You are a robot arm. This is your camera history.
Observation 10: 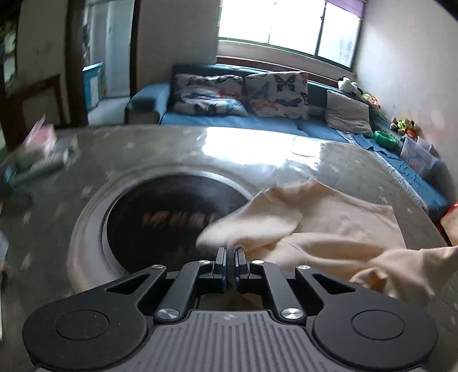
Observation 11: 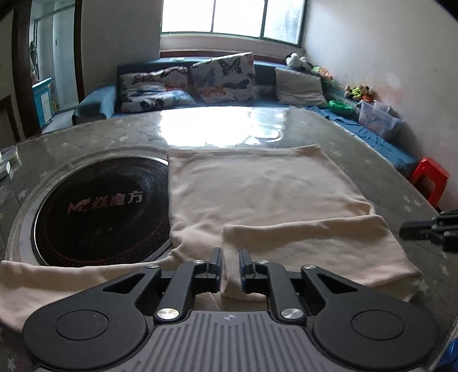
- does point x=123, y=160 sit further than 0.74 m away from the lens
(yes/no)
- no
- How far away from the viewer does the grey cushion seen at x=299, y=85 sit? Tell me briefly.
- It's 1.97 m away.
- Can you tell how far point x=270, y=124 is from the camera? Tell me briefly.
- Roughly 0.50 m.
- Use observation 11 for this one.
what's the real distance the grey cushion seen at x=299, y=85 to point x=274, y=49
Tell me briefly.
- 0.96 m or so.
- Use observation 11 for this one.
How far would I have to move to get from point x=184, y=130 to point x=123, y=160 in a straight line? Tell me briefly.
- Close to 0.15 m.
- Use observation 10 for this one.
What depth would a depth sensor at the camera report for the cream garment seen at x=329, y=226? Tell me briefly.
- It's roughly 0.31 m from the lens.
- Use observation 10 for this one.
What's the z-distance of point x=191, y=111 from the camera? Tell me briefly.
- That's 1.53 m.
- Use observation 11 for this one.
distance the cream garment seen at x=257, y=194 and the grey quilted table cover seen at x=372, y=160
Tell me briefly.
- About 0.36 m.
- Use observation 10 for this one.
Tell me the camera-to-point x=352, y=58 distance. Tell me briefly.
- I'd estimate 2.27 m.
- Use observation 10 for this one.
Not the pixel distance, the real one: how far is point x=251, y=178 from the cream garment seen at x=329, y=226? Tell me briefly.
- Around 0.17 m.
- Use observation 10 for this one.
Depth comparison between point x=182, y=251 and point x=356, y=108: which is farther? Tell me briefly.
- Point x=356, y=108 is the farther one.
